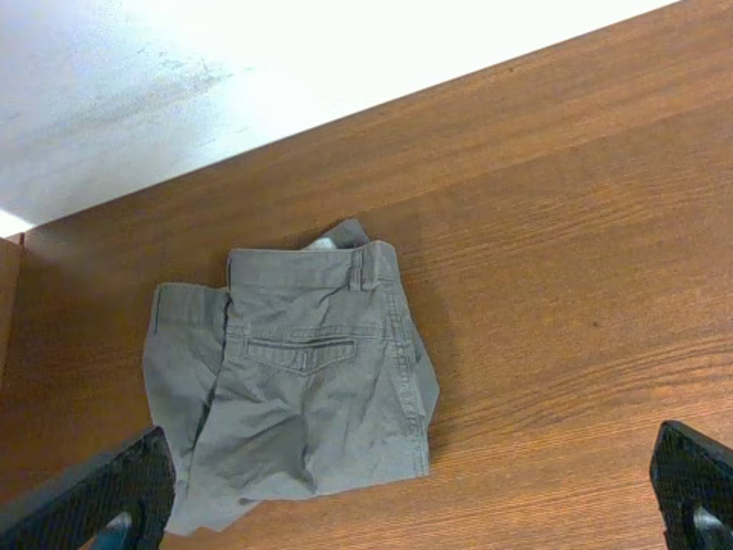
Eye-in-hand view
How far is the grey cloth seen at (x=290, y=376) from my fingertips, in cm?
=> 41.6 centimetres.
